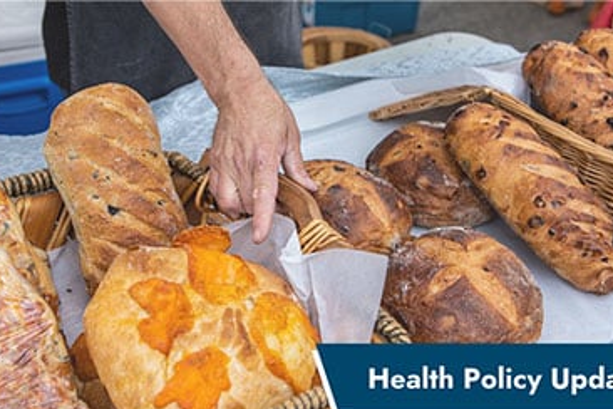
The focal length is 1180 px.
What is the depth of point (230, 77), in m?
1.40
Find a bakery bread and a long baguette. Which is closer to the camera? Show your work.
Bakery bread: pixel (196, 342), depth ~ 109.2 cm
Long baguette: pixel (538, 195), depth ~ 142.0 cm
Compare the depths: 109.2 < 142.0
Closer to the camera: bakery bread
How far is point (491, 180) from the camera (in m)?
1.46
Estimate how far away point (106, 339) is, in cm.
109.5
